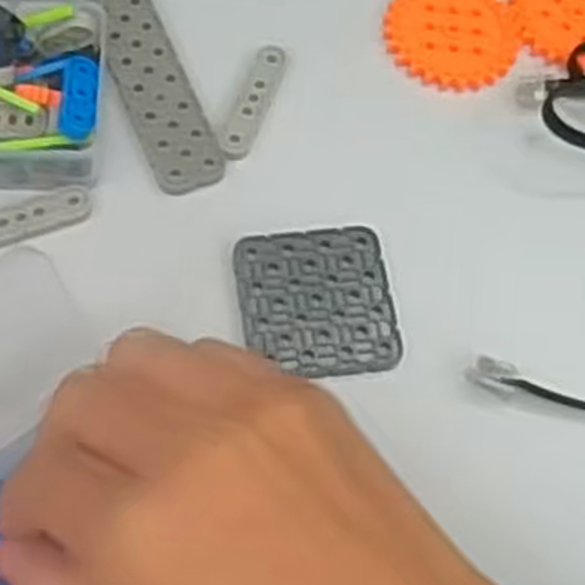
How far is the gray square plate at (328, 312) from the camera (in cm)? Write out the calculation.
Opposite edges: (237, 303), (394, 303)
True size ≈ 5.2 cm
Size in pixels = 394 − 237 = 157 px
Focal length ≈ 1060 px
Depth = focal length × true size / size in pixels = 1060 × 5.2 / 157 = 35.1 cm
